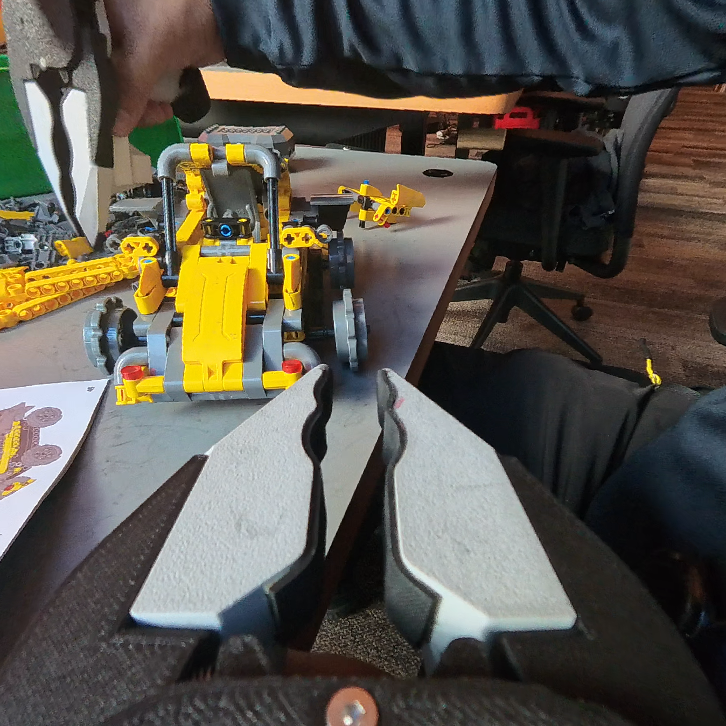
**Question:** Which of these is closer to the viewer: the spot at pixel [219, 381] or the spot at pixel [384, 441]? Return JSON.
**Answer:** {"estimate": "spot at pixel [384, 441]"}

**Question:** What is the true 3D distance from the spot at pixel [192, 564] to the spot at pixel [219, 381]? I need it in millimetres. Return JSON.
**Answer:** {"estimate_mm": 115}

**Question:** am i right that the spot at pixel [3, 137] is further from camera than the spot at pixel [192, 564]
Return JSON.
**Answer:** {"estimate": true}

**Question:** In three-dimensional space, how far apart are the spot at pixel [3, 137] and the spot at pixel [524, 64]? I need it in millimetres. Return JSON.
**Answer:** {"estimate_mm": 458}

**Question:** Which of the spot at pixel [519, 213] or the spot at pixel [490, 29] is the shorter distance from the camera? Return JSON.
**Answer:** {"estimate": "spot at pixel [490, 29]"}

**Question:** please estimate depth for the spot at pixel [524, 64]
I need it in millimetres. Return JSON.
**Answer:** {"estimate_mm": 316}

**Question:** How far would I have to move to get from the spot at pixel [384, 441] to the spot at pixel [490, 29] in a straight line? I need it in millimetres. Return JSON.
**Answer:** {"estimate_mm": 310}

